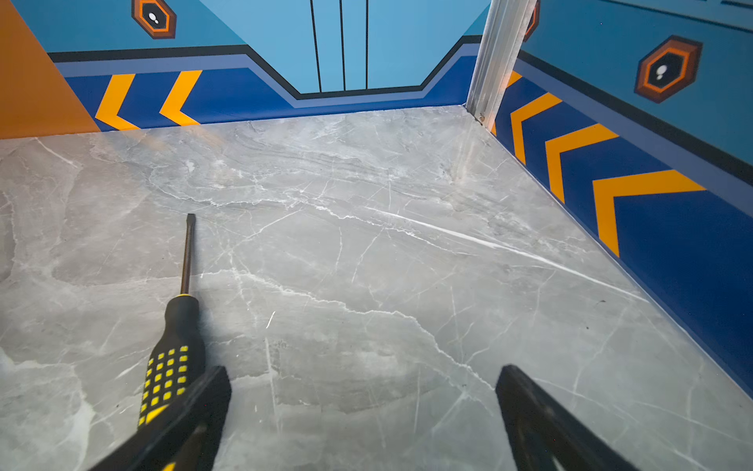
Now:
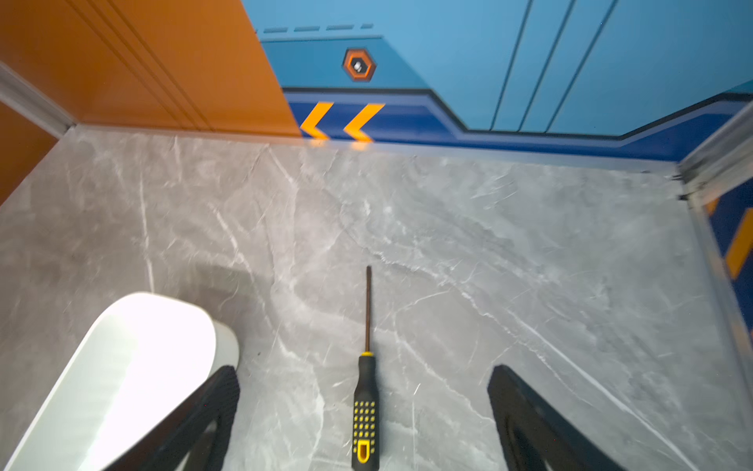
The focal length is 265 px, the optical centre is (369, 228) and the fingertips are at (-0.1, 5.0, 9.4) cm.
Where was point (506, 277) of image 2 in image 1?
[359, 184]
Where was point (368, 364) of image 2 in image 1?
[184, 305]
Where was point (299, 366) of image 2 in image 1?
[42, 376]
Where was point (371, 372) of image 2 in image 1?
[189, 318]
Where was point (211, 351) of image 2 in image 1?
out of view
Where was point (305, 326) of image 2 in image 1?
[67, 314]
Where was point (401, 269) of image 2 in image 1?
[239, 206]
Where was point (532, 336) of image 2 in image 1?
[396, 220]
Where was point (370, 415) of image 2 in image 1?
[176, 366]
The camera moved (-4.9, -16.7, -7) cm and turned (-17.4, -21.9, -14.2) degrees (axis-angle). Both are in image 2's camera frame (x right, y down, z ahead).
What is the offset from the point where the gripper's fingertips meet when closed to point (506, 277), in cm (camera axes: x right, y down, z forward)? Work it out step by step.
Match in image 1: (359, 184)
Lens distortion: small
Without the rotation = (359, 184) rotated by (17.4, 21.9, 14.2) degrees = (494, 100)
Shift in y = 100 − 277 = -177 px
Pixels from centre = 100 − 228 = -128 px
Depth = (focal length × move down − pixels from centre × move ahead) ÷ shift = (265 × (-16.7) − (-128) × (-7)) ÷ (-177) = (-4425.5 − 896) ÷ (-177) = -5321.5 ÷ (-177) = 30.1 cm
Right of the camera ≈ 15.6 cm
Down from the camera ≈ 5.2 cm
From the fingertips = (right, down, depth) − fingertips = (15.6, 5.2, 30.1) − (-0.1, 5.0, 9.4) = (15.7, 0.2, 20.7) cm
Between the fingers? no
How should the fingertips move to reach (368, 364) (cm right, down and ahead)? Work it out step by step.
Match in image 1: (184, 305)
Lens distortion: small
Without the rotation = (184, 305) rotated by (17.4, 21.9, 14.2) degrees = (308, 189)
Shift in y = 189 − 364 = -175 px
Pixels from centre = 189 − 228 = -39 px
Depth = (focal length × move down − pixels from centre × move ahead) ÷ shift = (265 × (-16.7) − (-39) × (-7)) ÷ (-175) = (-4425.5 − 273) ÷ (-175) = -4698.5 ÷ (-175) = 26.8 cm
Right of the camera ≈ -0.1 cm
Down from the camera ≈ 12.9 cm
From the fingertips = (right, down, depth) − fingertips = (-0.1, 12.9, 26.8) − (-0.1, 5.0, 9.4) = (0.0, 7.9, 17.4) cm
Between the fingers? no
